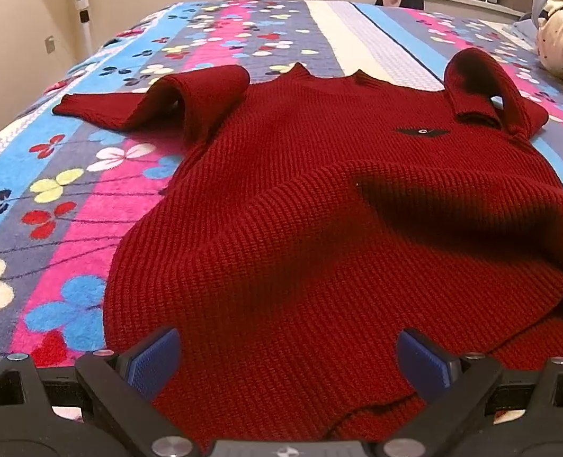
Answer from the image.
what is distance of the striped floral blanket at (x=11, y=222) to the camera
A) 19.5 cm
B) 11.0 cm
C) 34.8 cm
D) 61.9 cm
C) 34.8 cm
what is distance of the small black badge at (x=421, y=131) to the camera
A) 69.7 cm
B) 33.4 cm
C) 23.1 cm
D) 48.2 cm
D) 48.2 cm
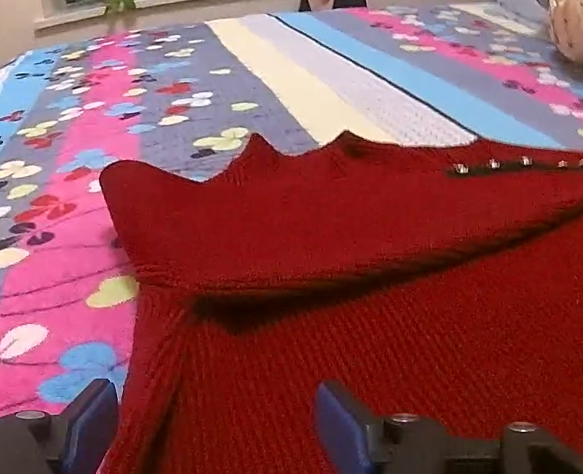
what is distance of the dark red knitted sweater at (x=454, y=327) to the camera
A) 48.8 cm
B) 13.7 cm
C) 21.0 cm
D) 32.0 cm
D) 32.0 cm
what is distance of the surface at (x=63, y=192) to the camera
A) 18.5 cm
B) 32.1 cm
C) 55.6 cm
D) 10.7 cm
C) 55.6 cm
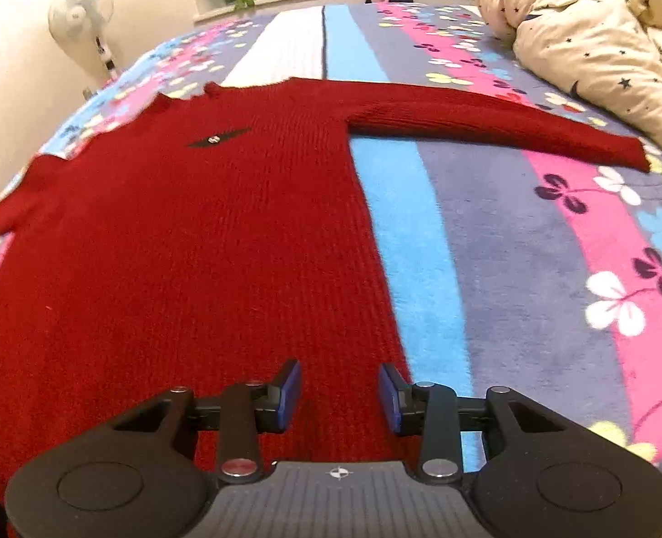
what is distance of the red knitted sweater at (x=184, y=256) to the camera
A) 39.9 cm
B) 25.6 cm
B) 25.6 cm
what is distance of the surface at (x=187, y=269) to the camera
A) 41.6 cm
B) 8.7 cm
C) 24.7 cm
D) 14.7 cm
C) 24.7 cm
